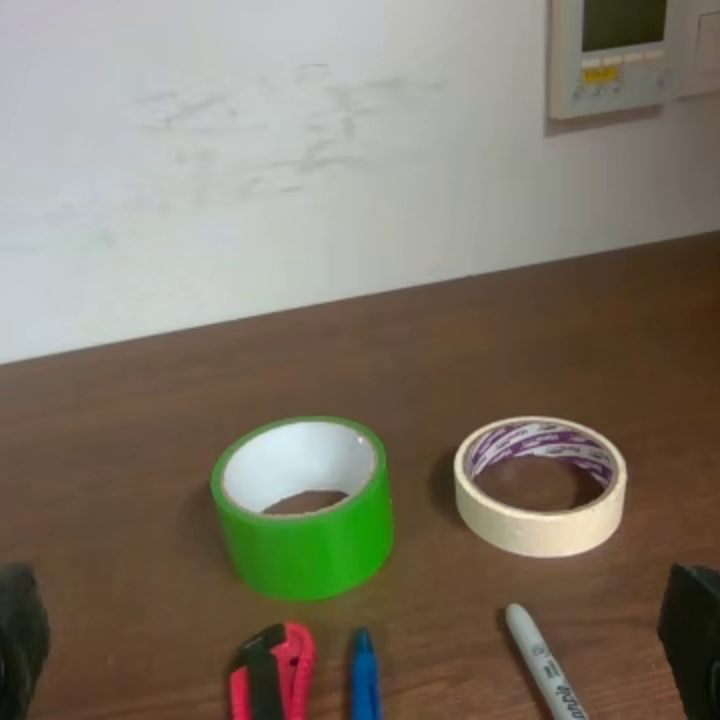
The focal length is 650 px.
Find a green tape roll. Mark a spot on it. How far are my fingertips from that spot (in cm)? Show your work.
Where the fingertips would meet: pixel (356, 596), depth ≈ 9.5 cm
Green tape roll: pixel (305, 557), depth ≈ 30.6 cm
Forward = object depth − fingertip depth = 30.6 − 9.5 = 21.1 cm
Right of the fingertips ≈ -2.5 cm
Down from the fingertips ≈ 5.9 cm
Straight-line distance = √(forward² + right² + down²) = √(21.1² + (-2.5)² + 5.9²) = 22.1 cm
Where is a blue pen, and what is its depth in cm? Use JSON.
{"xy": [367, 661], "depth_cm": 27.5}
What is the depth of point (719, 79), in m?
0.62
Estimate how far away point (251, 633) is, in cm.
30.6
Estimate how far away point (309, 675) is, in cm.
27.8
